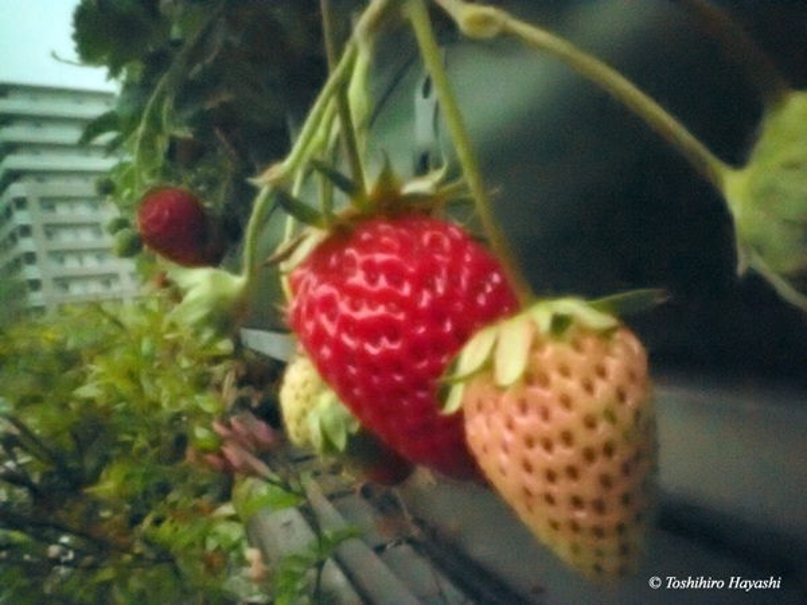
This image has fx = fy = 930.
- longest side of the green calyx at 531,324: 2.9 cm
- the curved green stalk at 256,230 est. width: 0.2 cm
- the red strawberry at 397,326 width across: 3.3 cm
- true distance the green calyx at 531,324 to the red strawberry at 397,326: 2.5 cm
